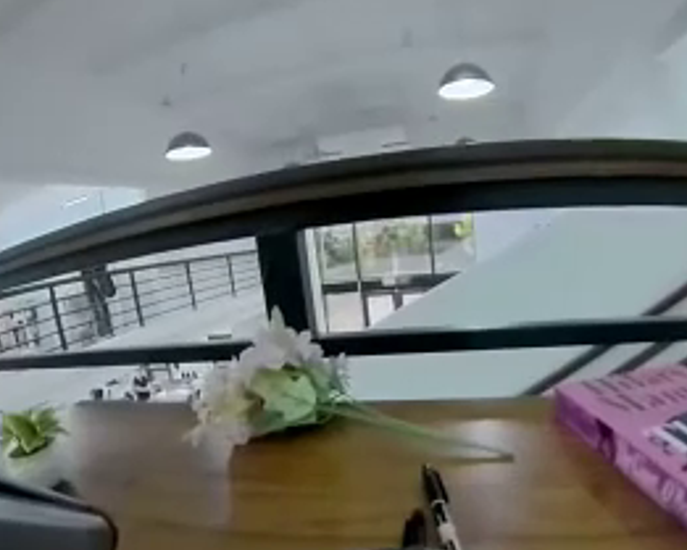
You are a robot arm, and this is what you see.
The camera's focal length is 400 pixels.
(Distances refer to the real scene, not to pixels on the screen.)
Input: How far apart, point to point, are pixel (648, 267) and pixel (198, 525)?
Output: 2.2 metres.
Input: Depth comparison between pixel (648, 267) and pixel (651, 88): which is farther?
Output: Pixel (651, 88).
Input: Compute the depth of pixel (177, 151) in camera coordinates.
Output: 4.4 metres.
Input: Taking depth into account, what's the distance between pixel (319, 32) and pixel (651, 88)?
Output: 3.3 metres.
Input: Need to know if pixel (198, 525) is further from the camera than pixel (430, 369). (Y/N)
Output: N.
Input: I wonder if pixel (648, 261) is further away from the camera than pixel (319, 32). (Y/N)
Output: N.
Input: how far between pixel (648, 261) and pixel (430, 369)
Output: 1.3 metres.
